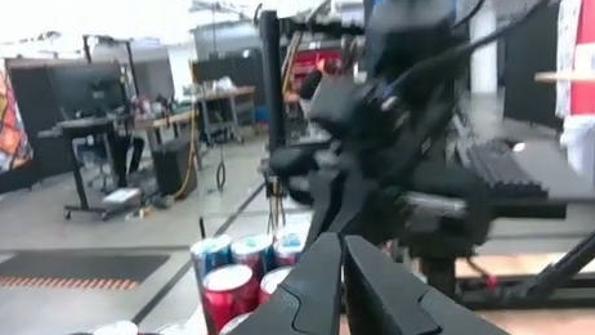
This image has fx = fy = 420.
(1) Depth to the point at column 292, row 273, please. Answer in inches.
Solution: The camera is 3.1 inches from the point at column 292, row 273.
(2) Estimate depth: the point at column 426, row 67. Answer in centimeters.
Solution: 30.8 centimeters from the camera.
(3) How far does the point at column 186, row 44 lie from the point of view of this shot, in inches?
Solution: 226.5 inches.
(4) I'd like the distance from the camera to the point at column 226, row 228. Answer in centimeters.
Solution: About 349.1 centimeters.
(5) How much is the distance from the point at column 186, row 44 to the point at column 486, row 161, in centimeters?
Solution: I'd say 535.4 centimeters.
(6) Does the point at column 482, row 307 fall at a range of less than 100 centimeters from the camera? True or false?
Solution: true
